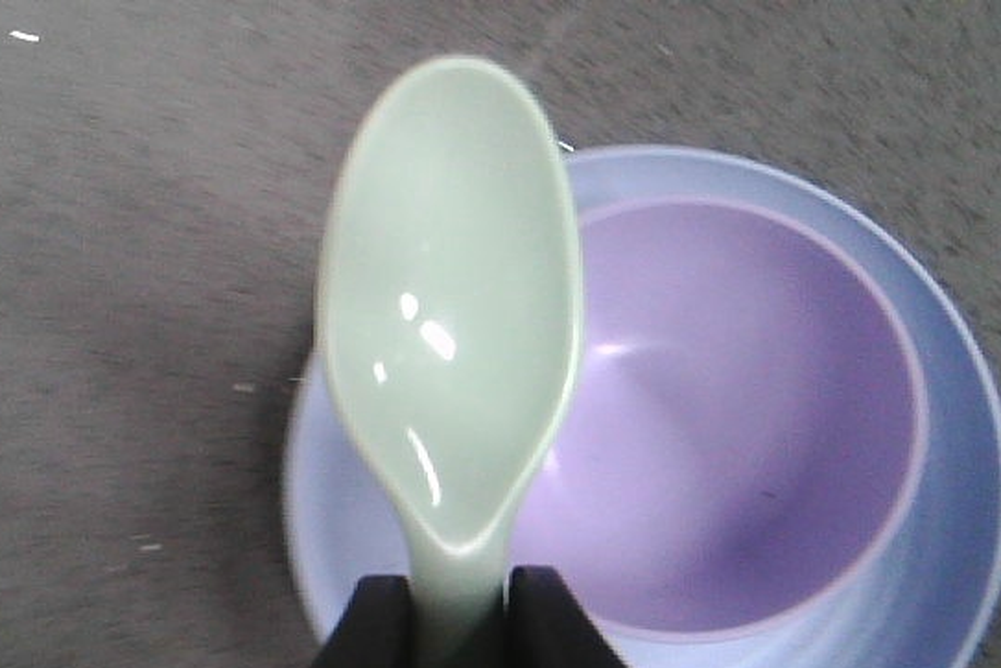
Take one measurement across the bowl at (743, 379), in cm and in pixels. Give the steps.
Real span ≈ 12.7 cm
Edge pixels: (688, 639), (779, 217)
Apparent span = sqrt((779 - 688)^2 + (639 - 217)^2) = 432 px
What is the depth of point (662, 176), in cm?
32.3
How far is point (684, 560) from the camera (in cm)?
28.8
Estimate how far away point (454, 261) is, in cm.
12.0
